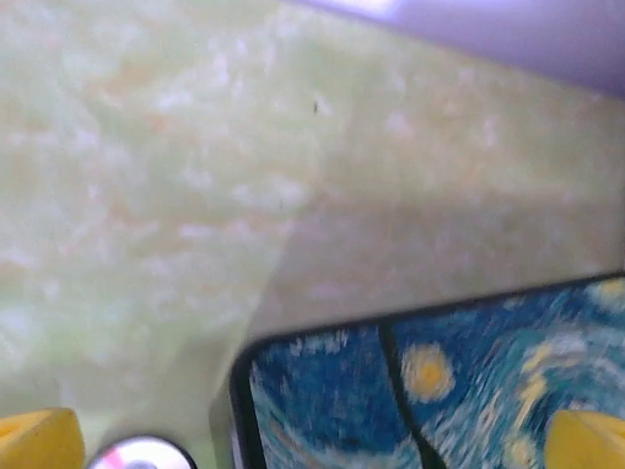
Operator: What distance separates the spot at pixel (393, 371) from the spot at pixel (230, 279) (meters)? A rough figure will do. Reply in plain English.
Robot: A straight line from the spot at pixel (393, 371) to the spot at pixel (230, 279) would be 0.11 m long.
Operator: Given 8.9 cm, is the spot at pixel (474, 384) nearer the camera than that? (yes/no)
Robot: no
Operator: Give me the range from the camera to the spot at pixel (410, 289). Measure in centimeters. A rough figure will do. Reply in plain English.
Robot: From the viewpoint of this photo, the spot at pixel (410, 289) is 26 cm away.
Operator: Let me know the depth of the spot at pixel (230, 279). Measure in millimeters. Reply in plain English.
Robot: The spot at pixel (230, 279) is at a depth of 232 mm.
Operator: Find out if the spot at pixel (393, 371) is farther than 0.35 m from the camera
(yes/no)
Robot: no
